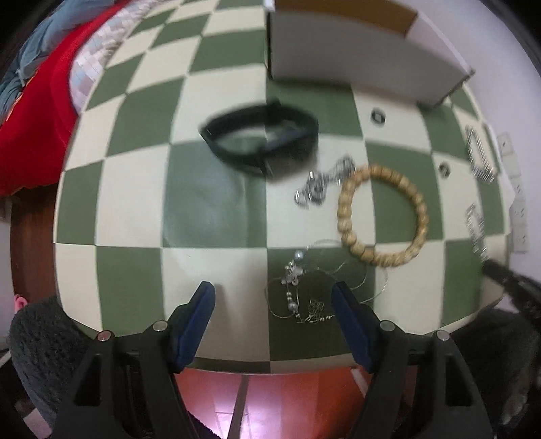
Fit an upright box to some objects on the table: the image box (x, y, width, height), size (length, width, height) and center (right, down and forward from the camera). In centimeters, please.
1. black fitness band: [200, 101, 119, 76], [7.4, 5.1, 3.4], [-0.8, -5.2, 12.5] cm

